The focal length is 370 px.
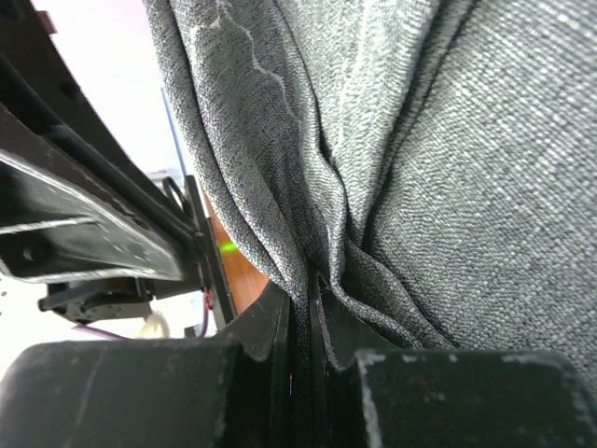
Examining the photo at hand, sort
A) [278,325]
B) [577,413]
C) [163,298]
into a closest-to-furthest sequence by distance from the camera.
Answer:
[577,413], [278,325], [163,298]

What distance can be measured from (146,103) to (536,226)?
1.963 ft

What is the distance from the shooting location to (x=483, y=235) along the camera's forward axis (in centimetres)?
7.7

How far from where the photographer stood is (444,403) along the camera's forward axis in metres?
0.030

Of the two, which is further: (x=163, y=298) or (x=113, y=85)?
(x=113, y=85)

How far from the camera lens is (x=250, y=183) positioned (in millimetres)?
114

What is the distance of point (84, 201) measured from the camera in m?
0.124

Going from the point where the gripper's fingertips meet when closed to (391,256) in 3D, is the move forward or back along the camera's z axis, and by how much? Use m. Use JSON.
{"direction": "back", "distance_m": 0.046}

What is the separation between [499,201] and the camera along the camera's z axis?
72 mm

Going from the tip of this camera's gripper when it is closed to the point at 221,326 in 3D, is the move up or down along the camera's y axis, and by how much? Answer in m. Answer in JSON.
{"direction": "down", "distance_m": 0.086}

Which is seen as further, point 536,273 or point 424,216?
point 424,216

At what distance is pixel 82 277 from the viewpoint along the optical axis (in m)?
0.142

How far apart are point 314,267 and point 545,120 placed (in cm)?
8.0

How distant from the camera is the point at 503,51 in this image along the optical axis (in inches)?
2.57

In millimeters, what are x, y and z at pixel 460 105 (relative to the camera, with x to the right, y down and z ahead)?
(32, -26, 75)

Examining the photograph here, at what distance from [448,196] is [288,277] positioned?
52 mm

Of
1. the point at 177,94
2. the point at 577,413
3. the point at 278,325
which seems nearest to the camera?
the point at 577,413

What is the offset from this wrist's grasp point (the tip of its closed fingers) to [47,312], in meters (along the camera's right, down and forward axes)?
(-0.252, 0.062, 0.205)

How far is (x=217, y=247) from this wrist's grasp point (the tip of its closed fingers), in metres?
0.264

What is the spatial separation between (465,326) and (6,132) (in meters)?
0.150

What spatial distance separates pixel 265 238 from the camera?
0.366ft

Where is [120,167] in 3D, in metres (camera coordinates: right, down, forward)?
(-0.067, -0.022, 0.132)

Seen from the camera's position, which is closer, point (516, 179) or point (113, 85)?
point (516, 179)

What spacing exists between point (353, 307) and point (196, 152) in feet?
0.223

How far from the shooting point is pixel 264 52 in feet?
0.400

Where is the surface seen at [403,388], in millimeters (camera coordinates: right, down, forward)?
(8, 14, 31)
